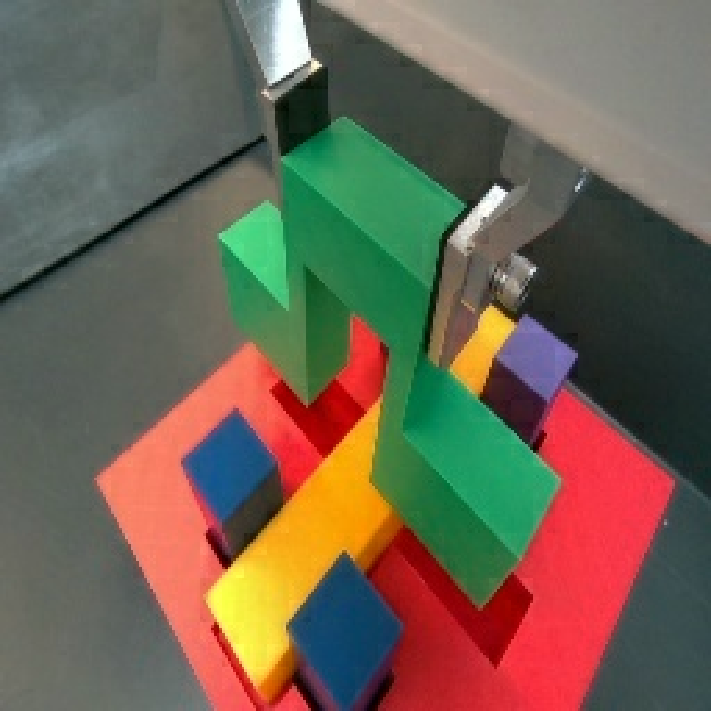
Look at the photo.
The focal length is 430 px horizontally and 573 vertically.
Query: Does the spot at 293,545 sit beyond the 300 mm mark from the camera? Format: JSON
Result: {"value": false}
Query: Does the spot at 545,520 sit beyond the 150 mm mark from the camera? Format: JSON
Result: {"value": true}
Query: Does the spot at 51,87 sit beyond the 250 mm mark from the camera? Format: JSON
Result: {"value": true}
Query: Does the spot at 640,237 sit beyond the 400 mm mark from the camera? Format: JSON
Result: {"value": false}
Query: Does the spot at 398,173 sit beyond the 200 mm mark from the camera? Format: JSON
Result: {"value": false}
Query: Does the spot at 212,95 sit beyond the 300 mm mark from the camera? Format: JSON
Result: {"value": true}
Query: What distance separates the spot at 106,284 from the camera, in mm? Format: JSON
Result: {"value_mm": 387}
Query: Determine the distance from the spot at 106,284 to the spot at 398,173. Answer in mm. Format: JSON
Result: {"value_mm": 338}
